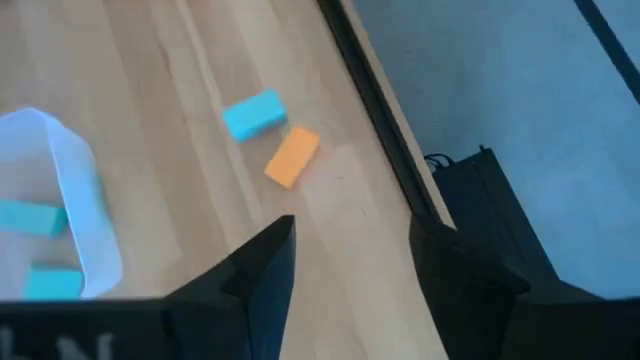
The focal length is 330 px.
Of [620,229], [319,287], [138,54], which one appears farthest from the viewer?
[620,229]

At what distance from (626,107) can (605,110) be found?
8.0 centimetres

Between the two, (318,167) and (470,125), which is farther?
(470,125)

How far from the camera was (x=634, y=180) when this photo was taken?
1169 mm

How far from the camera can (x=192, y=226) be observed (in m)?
0.35

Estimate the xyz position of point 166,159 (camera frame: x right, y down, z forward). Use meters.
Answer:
(-0.169, -0.022, 0.359)

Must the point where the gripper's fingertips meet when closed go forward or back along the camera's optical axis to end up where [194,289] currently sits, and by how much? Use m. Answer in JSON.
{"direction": "back", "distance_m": 0.049}

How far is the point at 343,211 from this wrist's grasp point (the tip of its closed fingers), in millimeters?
240

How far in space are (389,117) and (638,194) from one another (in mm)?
1356

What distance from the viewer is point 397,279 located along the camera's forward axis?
336mm

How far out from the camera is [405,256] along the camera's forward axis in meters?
0.34

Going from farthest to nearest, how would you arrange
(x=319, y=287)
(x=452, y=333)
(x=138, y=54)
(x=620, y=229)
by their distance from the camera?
(x=620, y=229)
(x=138, y=54)
(x=319, y=287)
(x=452, y=333)

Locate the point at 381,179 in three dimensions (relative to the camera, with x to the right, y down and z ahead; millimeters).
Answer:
(68, 0, 353)

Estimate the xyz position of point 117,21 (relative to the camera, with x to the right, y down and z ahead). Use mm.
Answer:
(-243, -191, 388)

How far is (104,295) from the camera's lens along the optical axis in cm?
33.7

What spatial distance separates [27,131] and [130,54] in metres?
0.14

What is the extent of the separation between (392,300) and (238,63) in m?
0.32

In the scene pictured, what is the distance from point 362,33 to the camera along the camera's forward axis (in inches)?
14.53

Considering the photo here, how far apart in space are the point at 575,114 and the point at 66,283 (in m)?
1.55

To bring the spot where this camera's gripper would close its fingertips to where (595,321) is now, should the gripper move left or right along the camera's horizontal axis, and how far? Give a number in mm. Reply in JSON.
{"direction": "right", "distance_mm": 27}

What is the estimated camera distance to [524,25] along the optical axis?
4.159 ft

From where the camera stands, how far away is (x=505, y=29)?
1.27 meters

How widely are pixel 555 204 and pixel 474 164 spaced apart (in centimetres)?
69.5

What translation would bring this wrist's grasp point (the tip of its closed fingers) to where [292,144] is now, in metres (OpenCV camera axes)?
(-0.037, -0.054, 0.223)

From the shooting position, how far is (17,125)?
12.30 inches

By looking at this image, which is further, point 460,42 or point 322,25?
point 460,42

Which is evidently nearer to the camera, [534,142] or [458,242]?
[458,242]
